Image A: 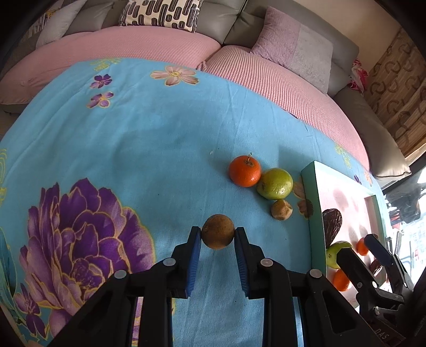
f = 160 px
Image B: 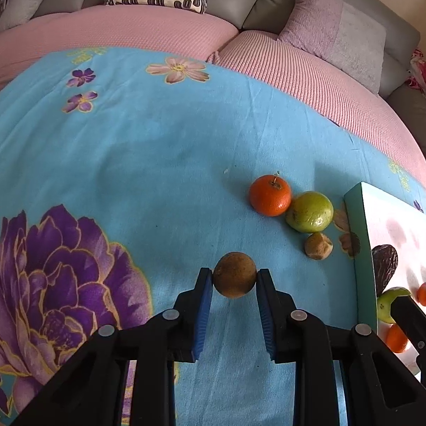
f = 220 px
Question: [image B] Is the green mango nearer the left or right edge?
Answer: Right

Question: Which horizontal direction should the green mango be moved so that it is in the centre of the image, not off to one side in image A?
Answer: Left

